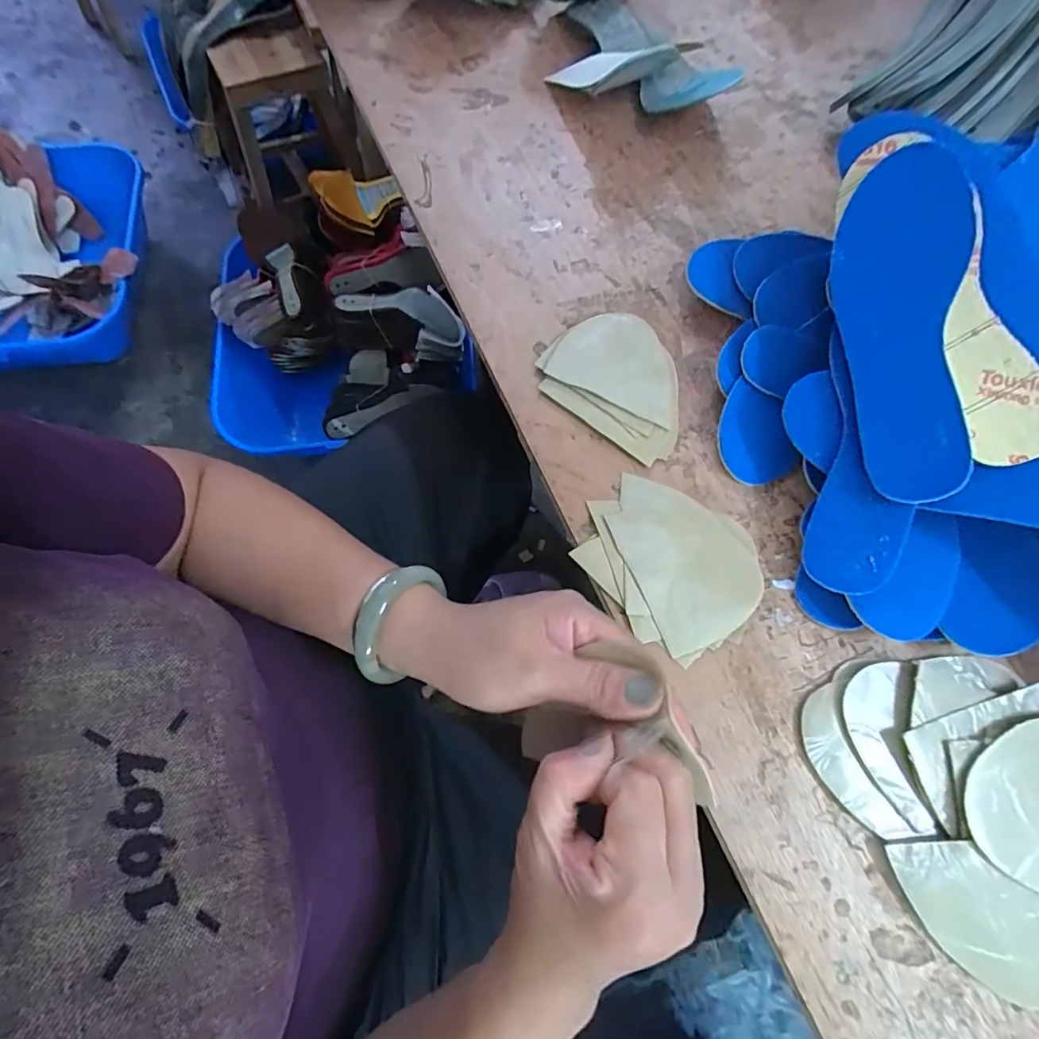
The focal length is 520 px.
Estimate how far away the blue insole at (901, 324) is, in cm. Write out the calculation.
Opposite edges: (906, 147), (904, 503)
True span ≈ 22.6 cm
Span in pixels = √((906 − 904)² + (503 − 147)²) = 356 px
Depth = focal length × true span ÷ span in pixels = 520 × 22.6 ÷ 356 = 33.0 cm
